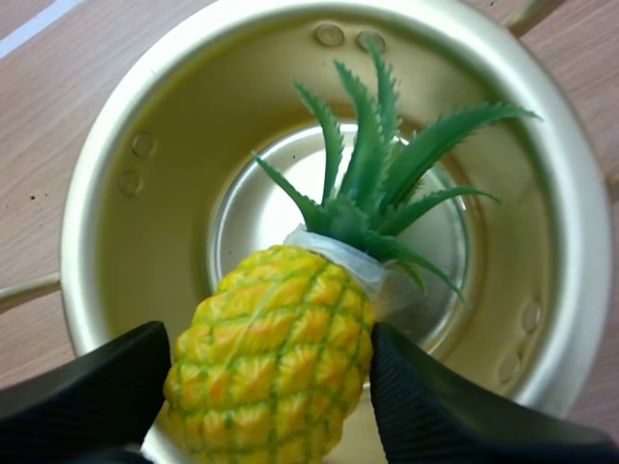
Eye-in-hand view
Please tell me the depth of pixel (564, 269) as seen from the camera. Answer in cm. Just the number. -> 8.9
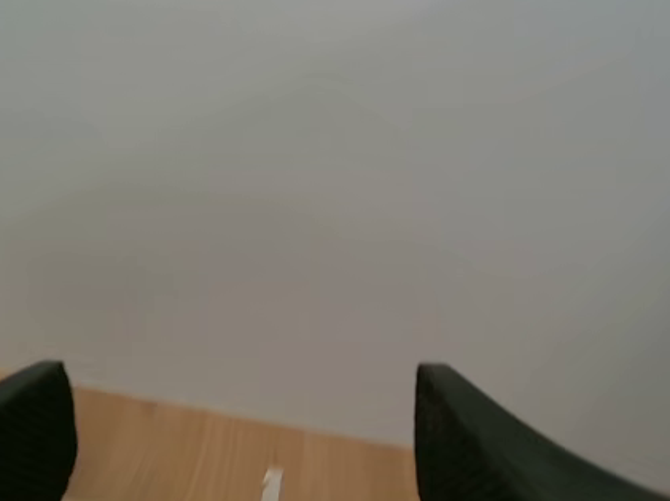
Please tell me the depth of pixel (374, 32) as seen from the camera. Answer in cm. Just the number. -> 41.9
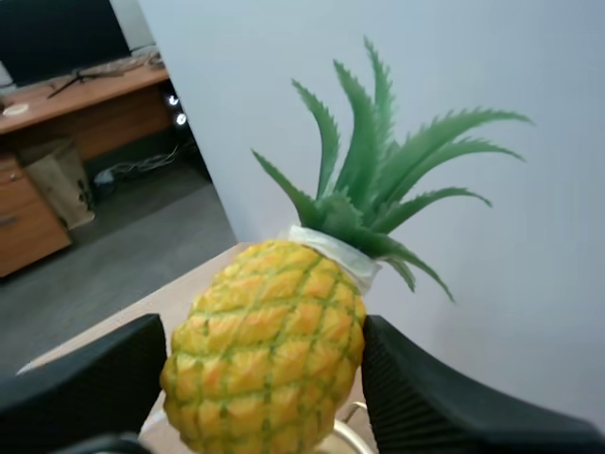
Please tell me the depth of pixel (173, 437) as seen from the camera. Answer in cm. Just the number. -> 42.4
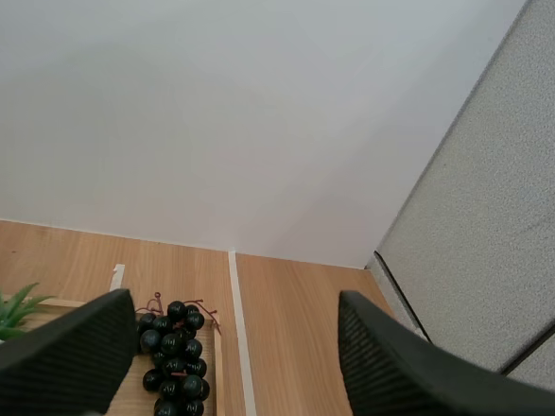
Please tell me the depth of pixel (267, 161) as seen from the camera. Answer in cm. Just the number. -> 52.5
